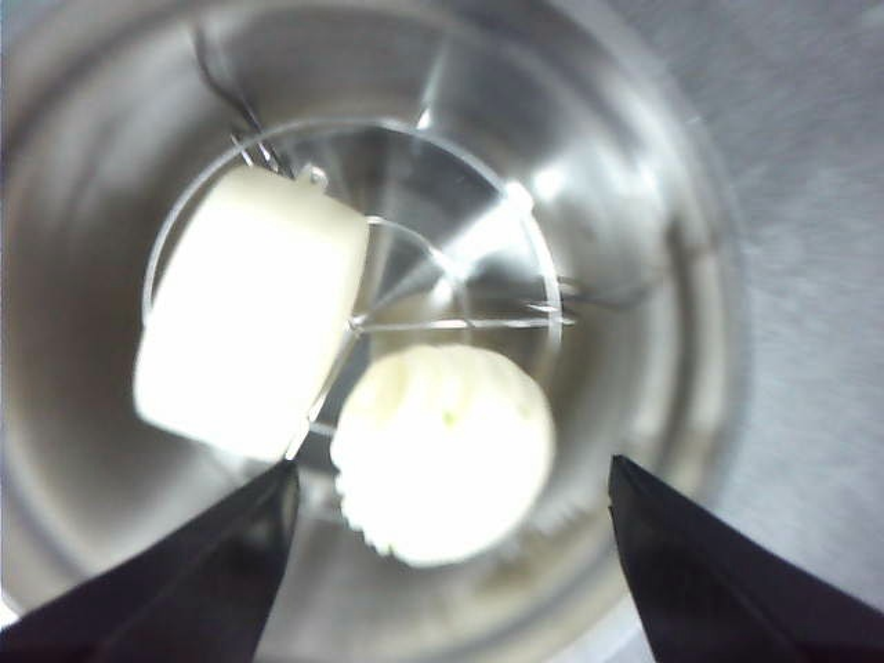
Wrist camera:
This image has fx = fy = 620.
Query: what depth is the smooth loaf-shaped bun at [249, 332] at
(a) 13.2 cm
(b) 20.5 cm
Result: a
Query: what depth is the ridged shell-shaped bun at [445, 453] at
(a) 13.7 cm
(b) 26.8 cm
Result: a
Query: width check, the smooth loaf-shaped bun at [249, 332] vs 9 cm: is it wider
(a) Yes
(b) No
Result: b
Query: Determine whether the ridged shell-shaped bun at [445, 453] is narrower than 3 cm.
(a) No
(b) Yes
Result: a
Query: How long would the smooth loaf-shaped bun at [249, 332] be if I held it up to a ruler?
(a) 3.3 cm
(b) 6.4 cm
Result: b
